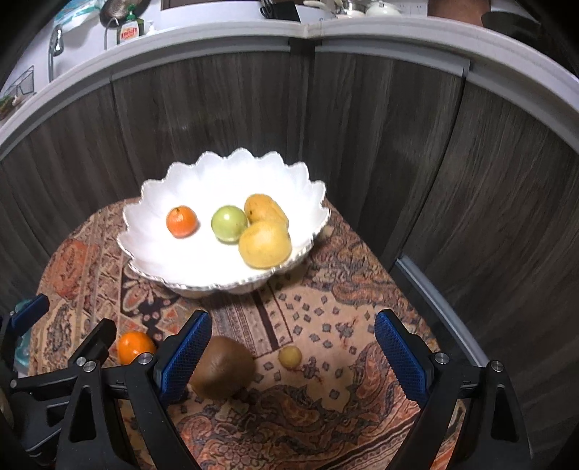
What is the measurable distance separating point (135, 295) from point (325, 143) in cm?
47.1

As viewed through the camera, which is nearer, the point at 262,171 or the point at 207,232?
the point at 207,232

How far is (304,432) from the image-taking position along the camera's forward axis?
0.151 metres

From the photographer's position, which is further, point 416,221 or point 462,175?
point 416,221

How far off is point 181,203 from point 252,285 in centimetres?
22.3

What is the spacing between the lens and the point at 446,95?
18.0cm

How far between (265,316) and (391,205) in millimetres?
276

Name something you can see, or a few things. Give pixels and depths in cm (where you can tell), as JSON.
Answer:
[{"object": "green dish-soap bottle", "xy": [131, 29]}, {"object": "brown kiwi", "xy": [223, 366], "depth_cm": 15.6}]

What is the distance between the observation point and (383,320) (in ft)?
0.327

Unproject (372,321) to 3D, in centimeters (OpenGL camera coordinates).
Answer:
(9.0, -8.1, -23.1)

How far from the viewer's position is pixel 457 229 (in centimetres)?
24.9

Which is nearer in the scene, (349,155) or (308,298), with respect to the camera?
(308,298)

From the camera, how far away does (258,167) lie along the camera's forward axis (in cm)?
36.2

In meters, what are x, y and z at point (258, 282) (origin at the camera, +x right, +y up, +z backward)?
(-0.031, -0.030, -0.198)

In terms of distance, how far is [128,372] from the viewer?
0.186ft

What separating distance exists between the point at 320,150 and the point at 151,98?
0.407m

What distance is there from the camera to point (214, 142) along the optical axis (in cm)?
45.8

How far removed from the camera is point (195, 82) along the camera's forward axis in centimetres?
33.5
